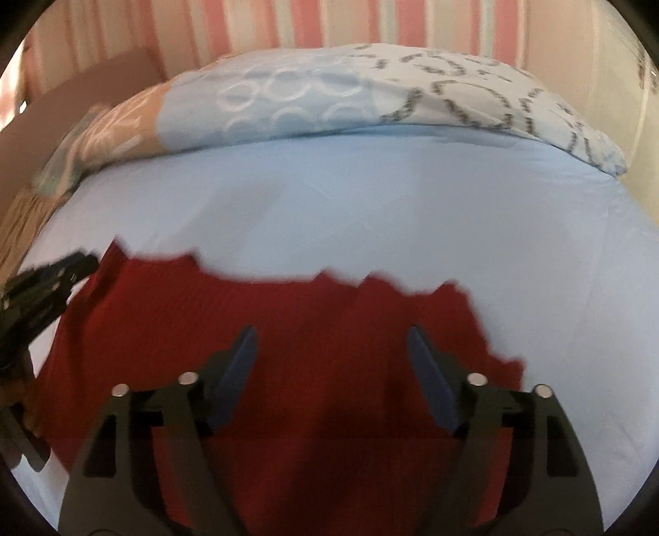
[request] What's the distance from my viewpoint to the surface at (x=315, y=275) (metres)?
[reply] 0.206 m
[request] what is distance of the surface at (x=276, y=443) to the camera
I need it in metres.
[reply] 0.114 m
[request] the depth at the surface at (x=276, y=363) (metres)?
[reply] 0.154 m
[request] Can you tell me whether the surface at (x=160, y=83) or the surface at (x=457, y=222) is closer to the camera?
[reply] the surface at (x=457, y=222)
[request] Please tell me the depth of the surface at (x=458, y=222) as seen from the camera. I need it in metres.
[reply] 0.248 m
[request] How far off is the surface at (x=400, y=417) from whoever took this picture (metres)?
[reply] 0.118 m
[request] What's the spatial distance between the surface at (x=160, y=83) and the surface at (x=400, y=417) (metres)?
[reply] 1.961 m
